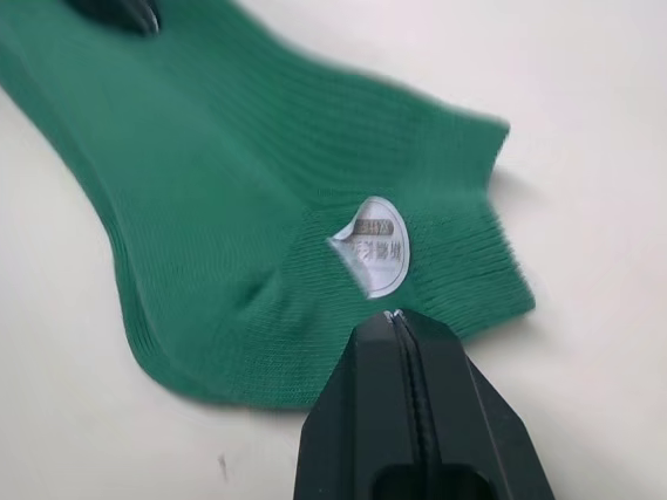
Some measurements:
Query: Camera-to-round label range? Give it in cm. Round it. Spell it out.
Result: Eleven centimetres.
